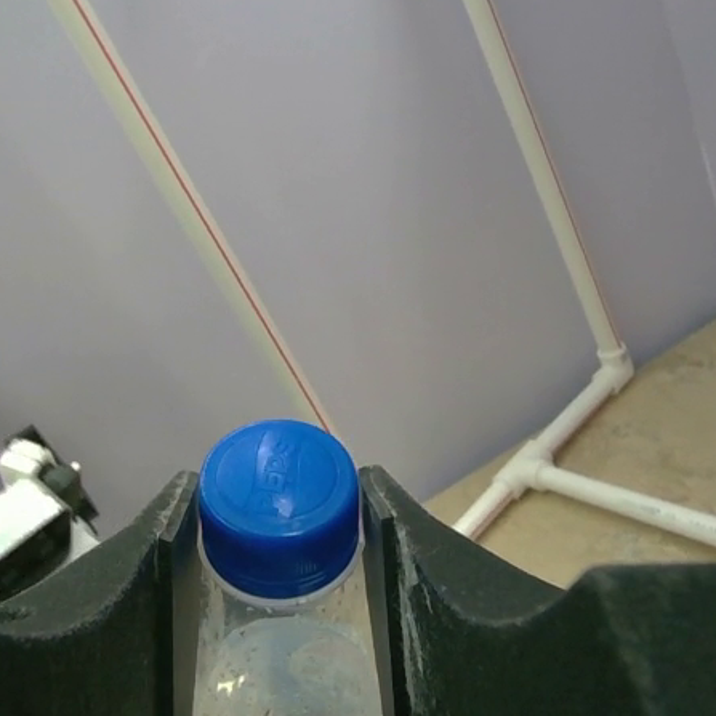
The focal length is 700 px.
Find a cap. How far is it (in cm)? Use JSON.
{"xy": [281, 476], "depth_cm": 12.5}
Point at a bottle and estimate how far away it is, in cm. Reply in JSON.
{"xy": [295, 527], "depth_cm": 11.9}
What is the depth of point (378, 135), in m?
0.731
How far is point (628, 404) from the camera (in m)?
0.806
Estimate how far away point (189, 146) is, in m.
0.699
